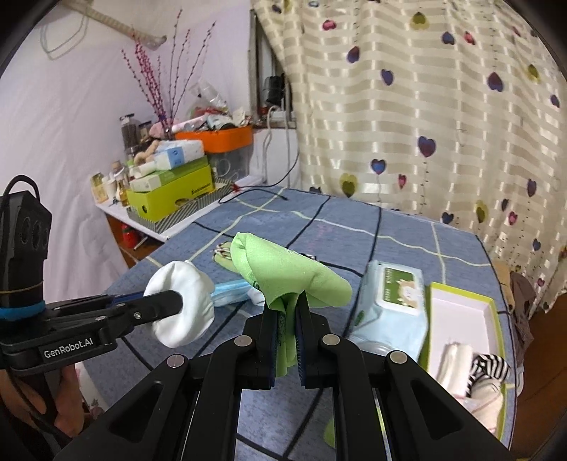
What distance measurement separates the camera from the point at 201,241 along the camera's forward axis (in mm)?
476

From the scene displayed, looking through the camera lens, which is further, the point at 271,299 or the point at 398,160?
the point at 398,160

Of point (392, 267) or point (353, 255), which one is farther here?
point (353, 255)

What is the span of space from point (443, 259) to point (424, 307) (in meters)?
0.259

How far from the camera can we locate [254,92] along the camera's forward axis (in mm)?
700

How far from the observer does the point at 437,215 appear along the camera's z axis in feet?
1.895

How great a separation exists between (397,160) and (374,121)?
138mm

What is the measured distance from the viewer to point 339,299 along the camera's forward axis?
0.135 m

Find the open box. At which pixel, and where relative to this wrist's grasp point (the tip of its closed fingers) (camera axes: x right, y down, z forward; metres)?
(460,312), offset (0.316, 0.091, 0.147)

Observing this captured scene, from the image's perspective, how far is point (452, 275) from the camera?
0.354 m

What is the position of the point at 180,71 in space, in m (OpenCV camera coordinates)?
(-0.455, -0.756, 0.669)

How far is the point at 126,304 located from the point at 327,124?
0.666 m

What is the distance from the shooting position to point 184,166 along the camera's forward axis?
0.596 metres

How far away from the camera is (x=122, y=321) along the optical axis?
100mm

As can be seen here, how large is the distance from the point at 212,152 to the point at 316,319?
2.364ft

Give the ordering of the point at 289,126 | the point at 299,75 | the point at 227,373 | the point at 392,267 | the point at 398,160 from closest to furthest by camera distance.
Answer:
the point at 227,373 < the point at 392,267 < the point at 299,75 < the point at 398,160 < the point at 289,126

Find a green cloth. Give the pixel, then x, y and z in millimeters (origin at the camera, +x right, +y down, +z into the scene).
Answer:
(286, 280), at (2, 20, 107)

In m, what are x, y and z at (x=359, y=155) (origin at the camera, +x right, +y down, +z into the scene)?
(0.226, -0.253, 0.578)

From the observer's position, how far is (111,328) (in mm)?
88
